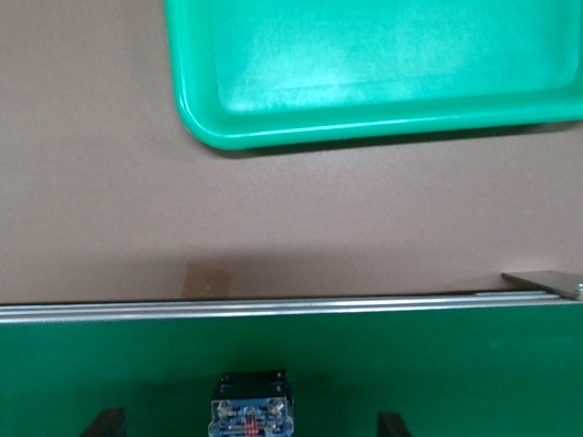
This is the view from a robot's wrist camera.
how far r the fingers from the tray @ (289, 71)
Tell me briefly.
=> About 19.6 cm from the tray @ (289, 71).
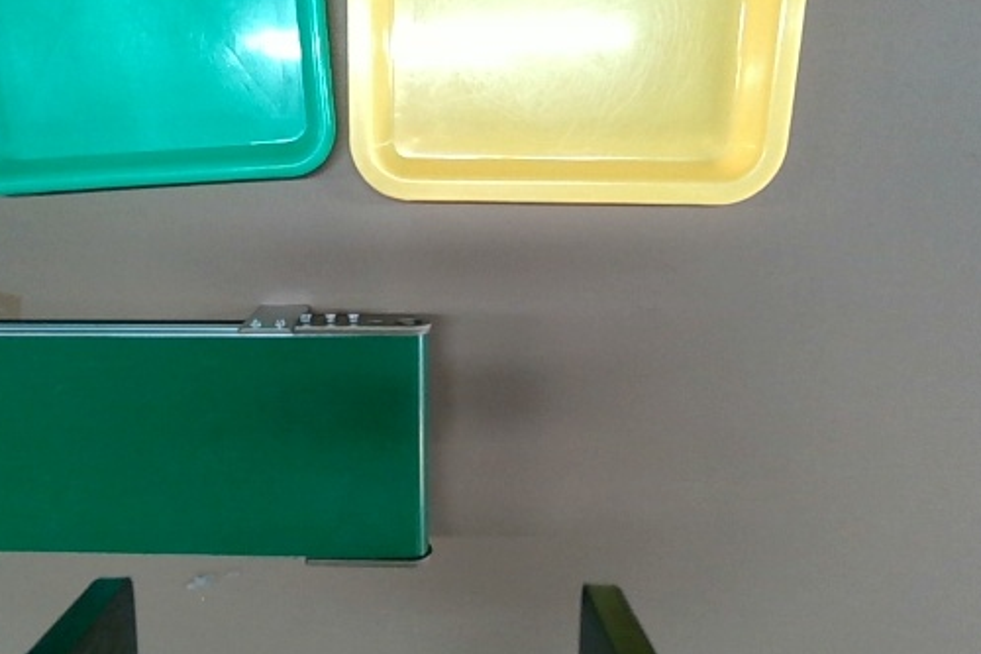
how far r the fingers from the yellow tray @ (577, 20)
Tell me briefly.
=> About 40.8 cm from the yellow tray.
